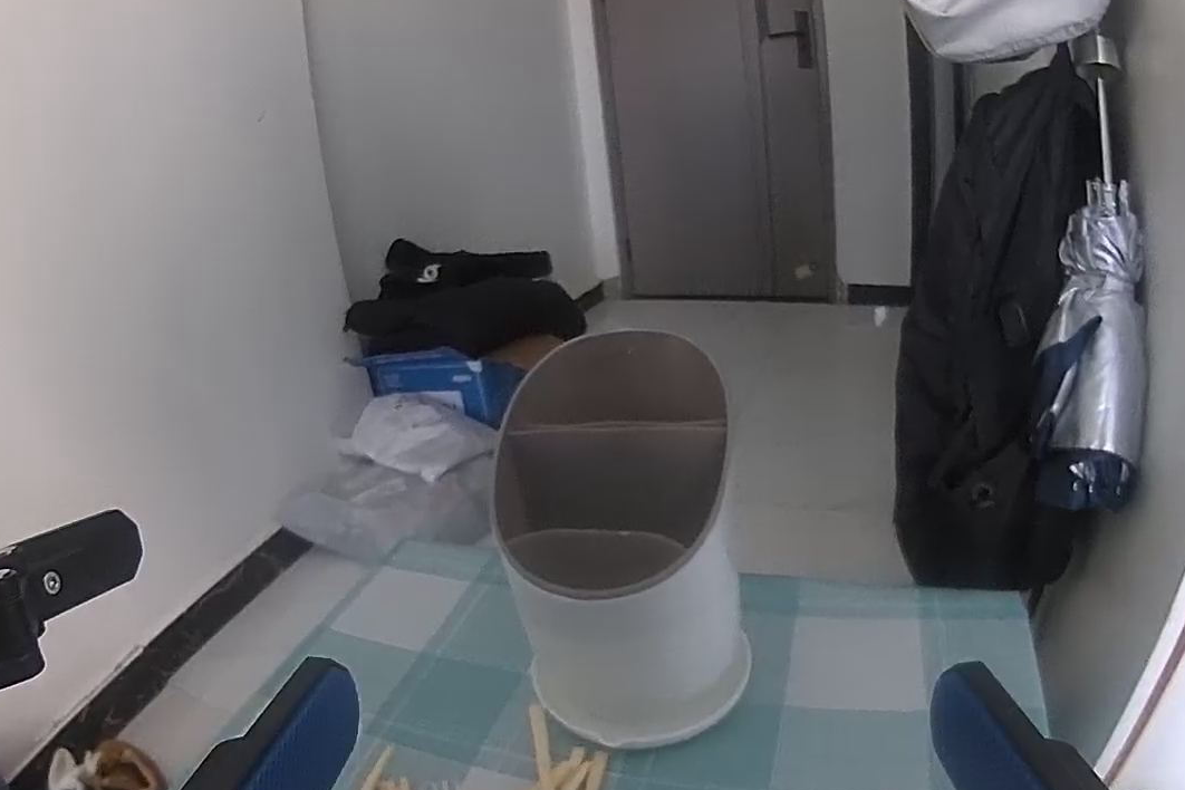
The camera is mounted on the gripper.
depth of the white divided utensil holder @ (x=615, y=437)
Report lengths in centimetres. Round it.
roughly 32cm

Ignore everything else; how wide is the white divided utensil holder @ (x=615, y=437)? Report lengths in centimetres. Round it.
roughly 10cm

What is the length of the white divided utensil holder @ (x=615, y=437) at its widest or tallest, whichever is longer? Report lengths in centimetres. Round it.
roughly 21cm

